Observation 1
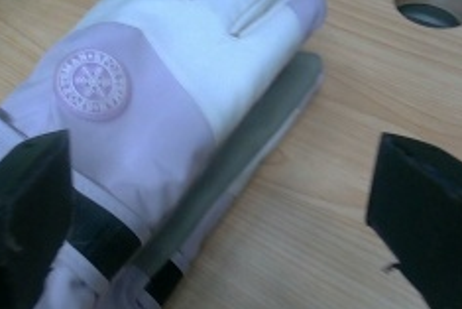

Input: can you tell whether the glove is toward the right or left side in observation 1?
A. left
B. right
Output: A. left
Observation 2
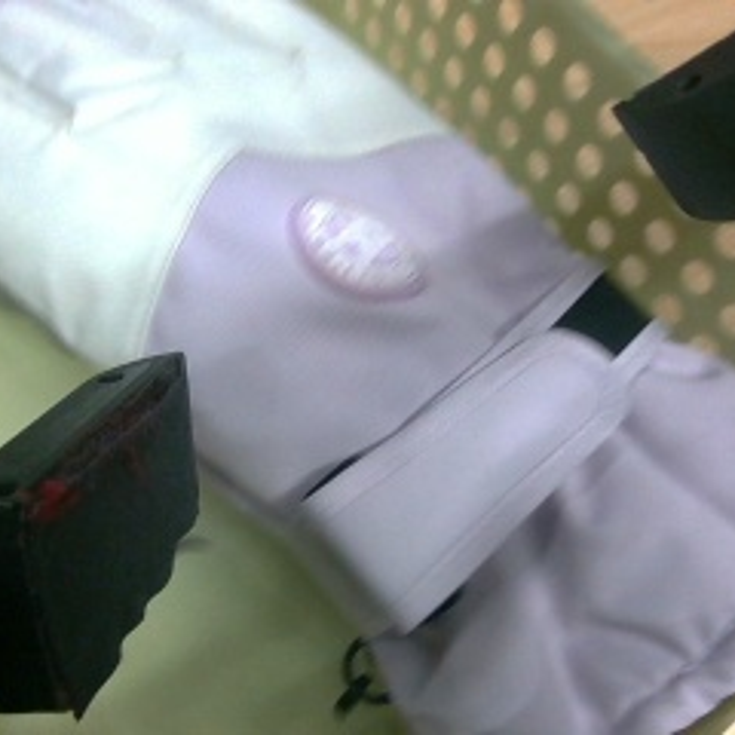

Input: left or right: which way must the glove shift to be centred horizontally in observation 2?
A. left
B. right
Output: B. right
